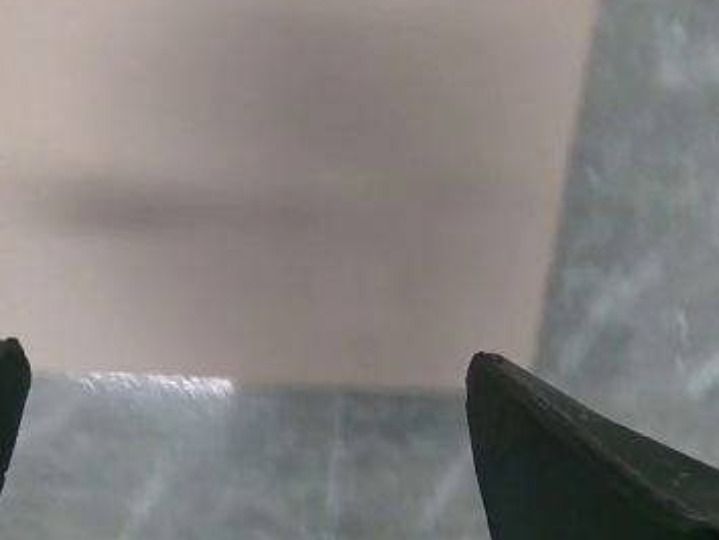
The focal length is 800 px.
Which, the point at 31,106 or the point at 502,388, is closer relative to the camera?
the point at 502,388

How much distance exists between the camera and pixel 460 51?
0.25 metres

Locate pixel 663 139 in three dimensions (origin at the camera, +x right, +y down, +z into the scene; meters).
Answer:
(0.096, -0.042, 0.265)

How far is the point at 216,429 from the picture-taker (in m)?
0.27

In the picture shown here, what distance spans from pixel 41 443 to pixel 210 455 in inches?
2.28

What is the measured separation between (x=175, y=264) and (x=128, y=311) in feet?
0.07

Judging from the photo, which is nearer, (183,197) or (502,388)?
(502,388)

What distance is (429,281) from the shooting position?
266 mm

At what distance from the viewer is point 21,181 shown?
0.24 meters

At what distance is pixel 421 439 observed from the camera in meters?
0.28

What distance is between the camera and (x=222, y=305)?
25.9cm

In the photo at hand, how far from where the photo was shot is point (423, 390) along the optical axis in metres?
0.28

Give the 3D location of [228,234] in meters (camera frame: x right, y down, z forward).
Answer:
(-0.043, -0.011, 0.254)

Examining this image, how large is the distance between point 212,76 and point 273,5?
2.8 centimetres

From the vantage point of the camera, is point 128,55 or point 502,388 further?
point 128,55

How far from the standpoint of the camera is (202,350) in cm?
26.2

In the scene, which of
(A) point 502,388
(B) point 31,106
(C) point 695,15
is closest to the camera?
(A) point 502,388

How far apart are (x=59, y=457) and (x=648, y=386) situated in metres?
0.20

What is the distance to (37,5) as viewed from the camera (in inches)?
9.06

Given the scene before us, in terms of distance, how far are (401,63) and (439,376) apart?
0.10 metres

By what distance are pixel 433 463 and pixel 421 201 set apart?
0.304ft

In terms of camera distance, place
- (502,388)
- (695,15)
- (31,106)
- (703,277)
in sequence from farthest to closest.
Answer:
(703,277), (695,15), (31,106), (502,388)

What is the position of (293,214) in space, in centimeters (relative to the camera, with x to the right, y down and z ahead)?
(-2.2, -1.8, 25.5)
